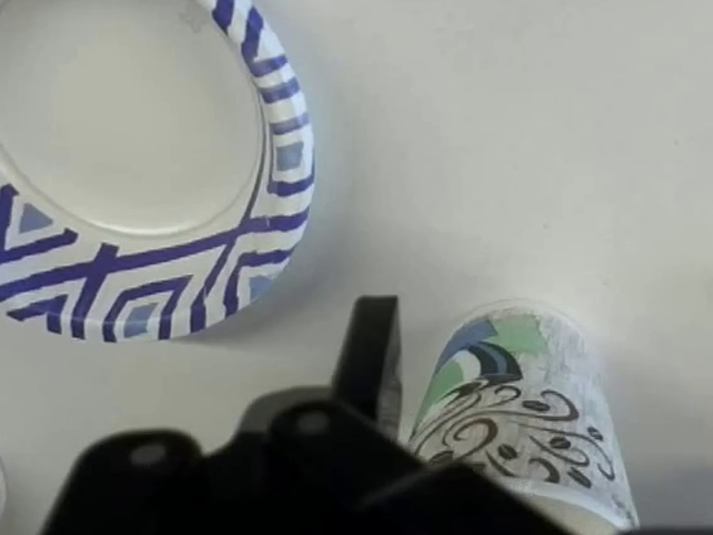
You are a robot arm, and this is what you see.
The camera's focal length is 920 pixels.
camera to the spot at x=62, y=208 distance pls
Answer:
about 352 millimetres
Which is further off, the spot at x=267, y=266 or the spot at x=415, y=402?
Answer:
the spot at x=415, y=402
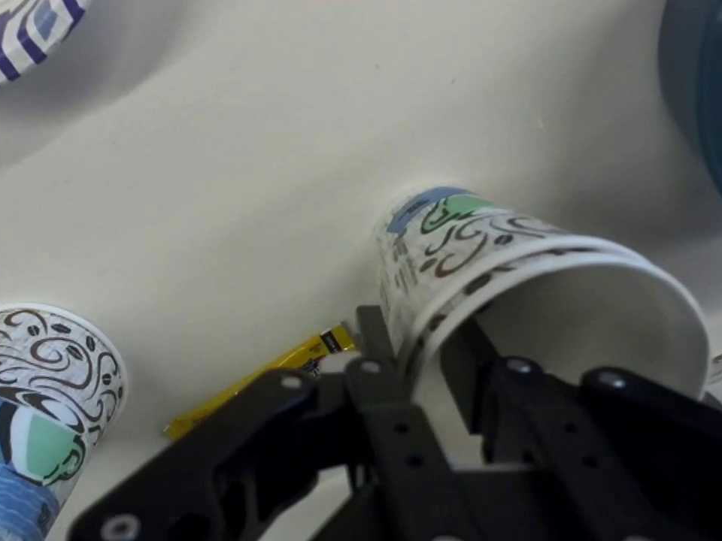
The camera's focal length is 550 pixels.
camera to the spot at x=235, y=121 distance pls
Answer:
about 231 millimetres
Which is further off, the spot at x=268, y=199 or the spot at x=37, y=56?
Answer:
the spot at x=268, y=199
